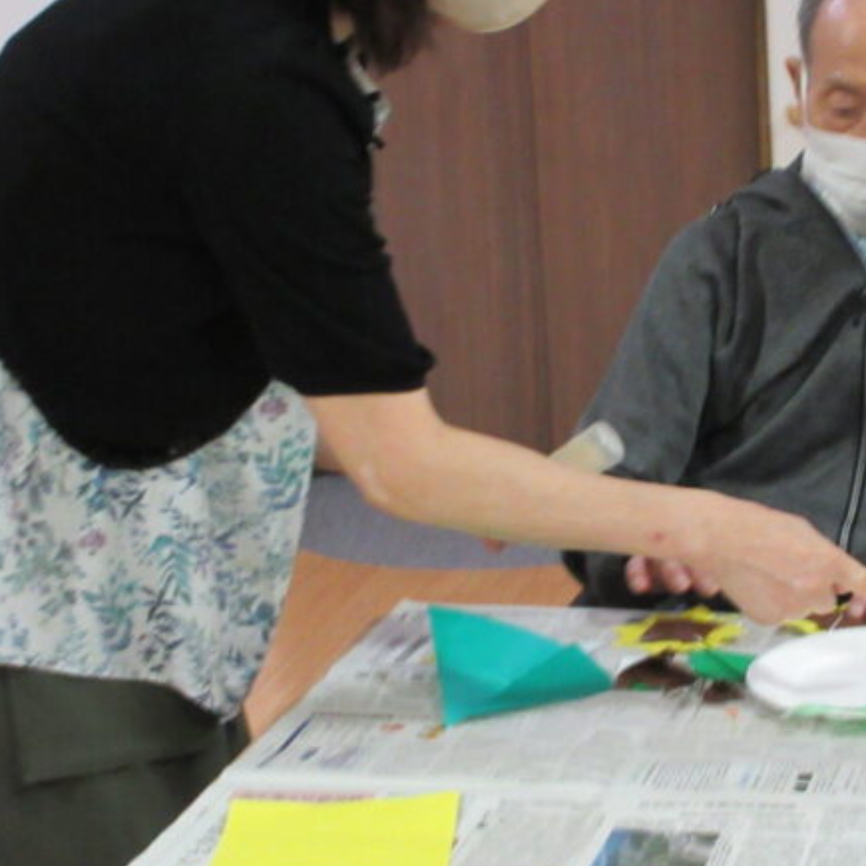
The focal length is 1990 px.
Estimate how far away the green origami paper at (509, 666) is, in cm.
153.5
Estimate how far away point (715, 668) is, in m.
1.57
